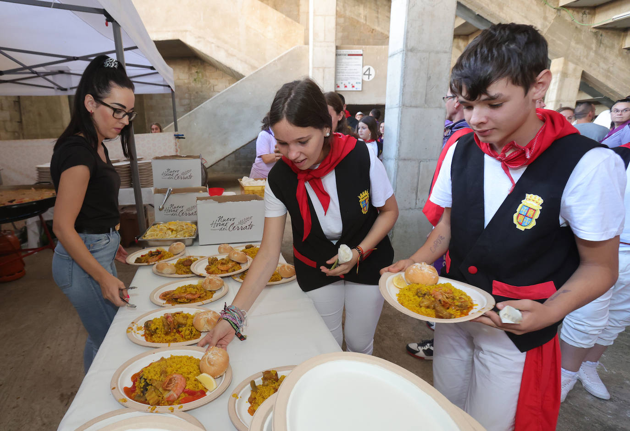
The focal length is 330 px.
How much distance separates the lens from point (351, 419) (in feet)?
2.18

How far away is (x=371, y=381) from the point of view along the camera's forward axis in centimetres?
76

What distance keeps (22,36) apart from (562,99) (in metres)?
10.3

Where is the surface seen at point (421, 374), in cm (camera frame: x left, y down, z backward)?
(-80, 120, -250)

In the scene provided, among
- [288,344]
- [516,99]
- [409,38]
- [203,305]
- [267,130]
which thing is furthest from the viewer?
[267,130]

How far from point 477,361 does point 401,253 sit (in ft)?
9.85

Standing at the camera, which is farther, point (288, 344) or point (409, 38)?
point (409, 38)

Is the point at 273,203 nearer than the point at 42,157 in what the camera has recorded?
Yes

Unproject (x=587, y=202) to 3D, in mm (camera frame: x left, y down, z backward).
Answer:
(-793, -37, -962)

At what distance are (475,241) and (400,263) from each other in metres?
0.36

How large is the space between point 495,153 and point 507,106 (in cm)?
21

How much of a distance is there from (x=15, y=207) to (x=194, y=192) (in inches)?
65.7

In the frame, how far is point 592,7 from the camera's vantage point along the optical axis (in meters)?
8.02

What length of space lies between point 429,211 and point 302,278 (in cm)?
74

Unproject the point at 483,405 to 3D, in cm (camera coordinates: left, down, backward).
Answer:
(-62, 70, -122)

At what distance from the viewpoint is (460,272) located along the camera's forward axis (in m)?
1.36

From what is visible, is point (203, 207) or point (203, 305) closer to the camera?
point (203, 305)

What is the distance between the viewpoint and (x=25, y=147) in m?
5.21

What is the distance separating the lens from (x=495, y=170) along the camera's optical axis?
3.90 ft

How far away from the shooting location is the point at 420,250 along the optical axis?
4.89 feet

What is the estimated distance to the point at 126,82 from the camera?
1.67 meters

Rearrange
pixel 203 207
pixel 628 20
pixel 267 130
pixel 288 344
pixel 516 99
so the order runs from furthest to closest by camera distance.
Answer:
pixel 628 20
pixel 267 130
pixel 203 207
pixel 288 344
pixel 516 99

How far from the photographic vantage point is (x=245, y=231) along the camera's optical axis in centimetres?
236
